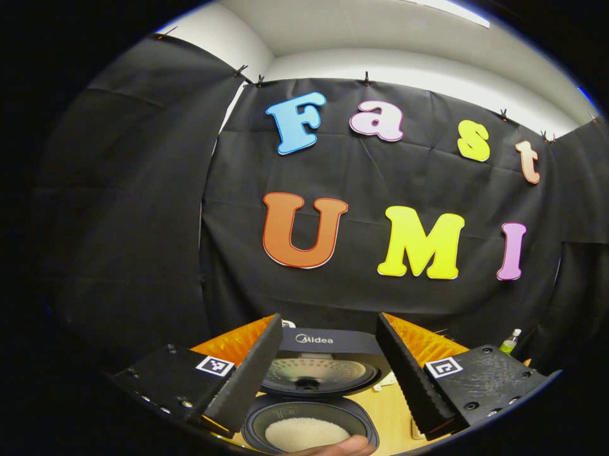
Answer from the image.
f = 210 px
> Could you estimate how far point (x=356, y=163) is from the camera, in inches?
Roughly 29.1 inches.
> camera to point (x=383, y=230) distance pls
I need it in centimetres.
Roughly 71.6 centimetres.
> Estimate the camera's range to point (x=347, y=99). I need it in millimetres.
Roughly 737 millimetres.
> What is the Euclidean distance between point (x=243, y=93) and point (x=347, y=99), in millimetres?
Roughly 535 millimetres.
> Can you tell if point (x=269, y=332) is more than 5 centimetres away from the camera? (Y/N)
Y.
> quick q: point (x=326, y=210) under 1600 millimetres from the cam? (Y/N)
Y.
